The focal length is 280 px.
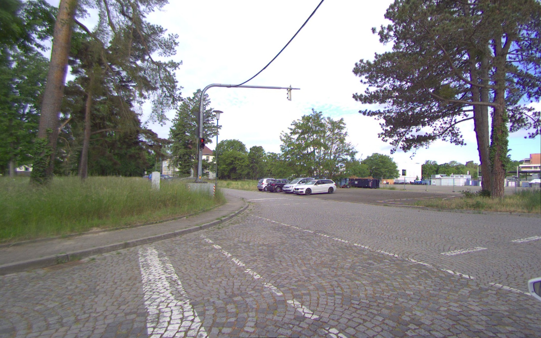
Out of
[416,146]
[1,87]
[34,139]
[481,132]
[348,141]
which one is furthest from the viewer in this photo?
[1,87]

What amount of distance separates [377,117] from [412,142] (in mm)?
6832

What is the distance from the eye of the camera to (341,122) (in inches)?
1615

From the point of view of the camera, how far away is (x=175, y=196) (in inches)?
425

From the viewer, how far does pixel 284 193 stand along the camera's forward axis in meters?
25.3

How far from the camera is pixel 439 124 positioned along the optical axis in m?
21.9

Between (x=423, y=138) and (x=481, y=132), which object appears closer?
(x=481, y=132)

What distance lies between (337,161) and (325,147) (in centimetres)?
291

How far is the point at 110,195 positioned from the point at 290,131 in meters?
31.3

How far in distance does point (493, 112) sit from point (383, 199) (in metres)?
8.37

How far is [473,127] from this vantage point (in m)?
18.8

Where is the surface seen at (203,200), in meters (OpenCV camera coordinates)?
(-3.22, 1.32, 12.99)

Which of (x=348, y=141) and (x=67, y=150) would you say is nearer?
(x=348, y=141)

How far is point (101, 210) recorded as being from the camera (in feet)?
25.6

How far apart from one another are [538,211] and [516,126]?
13.6m

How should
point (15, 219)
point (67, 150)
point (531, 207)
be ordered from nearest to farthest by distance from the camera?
point (15, 219), point (531, 207), point (67, 150)

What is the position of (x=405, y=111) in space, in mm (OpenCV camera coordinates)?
(9250, -3966, 19267)

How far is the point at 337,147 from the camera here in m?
41.7

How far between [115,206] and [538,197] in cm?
2004

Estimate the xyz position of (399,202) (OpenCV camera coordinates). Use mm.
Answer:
(7591, 1810, 16629)

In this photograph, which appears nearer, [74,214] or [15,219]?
[15,219]

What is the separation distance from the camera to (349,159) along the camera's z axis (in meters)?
42.0

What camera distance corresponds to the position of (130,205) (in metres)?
8.61
